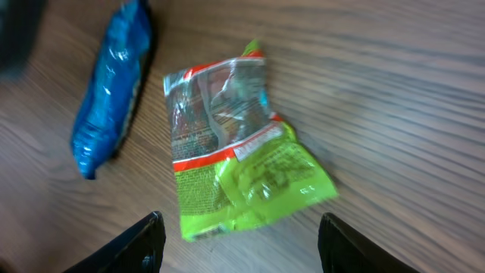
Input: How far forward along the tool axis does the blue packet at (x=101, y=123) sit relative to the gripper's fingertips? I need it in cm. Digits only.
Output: 15.4
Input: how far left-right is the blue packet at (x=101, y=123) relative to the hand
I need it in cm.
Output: 13.9 left
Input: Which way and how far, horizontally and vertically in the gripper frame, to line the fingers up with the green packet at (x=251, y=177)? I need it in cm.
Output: 0.9 right / 4.0 down
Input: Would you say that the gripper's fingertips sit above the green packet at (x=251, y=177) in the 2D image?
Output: no
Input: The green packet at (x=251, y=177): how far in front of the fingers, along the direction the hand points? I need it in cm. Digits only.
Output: 9.2
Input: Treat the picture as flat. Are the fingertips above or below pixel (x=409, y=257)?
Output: above
